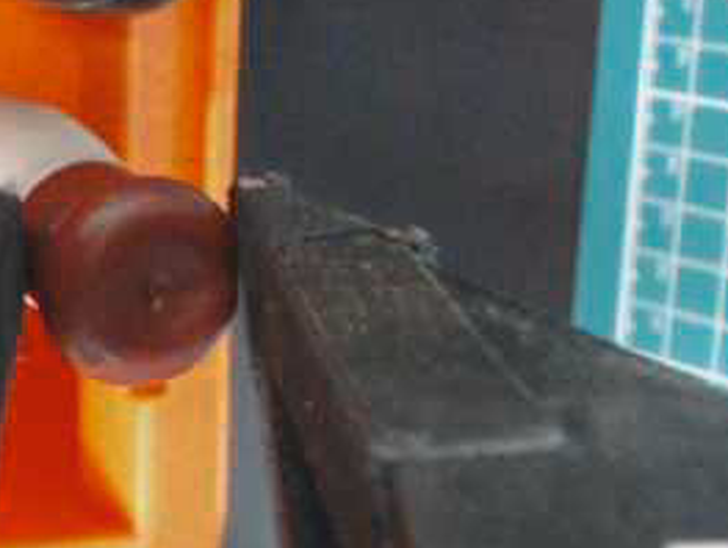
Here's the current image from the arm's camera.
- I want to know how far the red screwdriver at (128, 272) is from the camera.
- 15.5 centimeters
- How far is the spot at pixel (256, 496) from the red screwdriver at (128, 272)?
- 27.3 centimeters
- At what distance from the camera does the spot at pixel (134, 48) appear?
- 19.4 centimeters
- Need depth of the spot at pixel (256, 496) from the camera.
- 42.3 centimeters
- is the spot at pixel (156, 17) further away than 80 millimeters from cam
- yep
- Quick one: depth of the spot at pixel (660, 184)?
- 33.8 centimeters
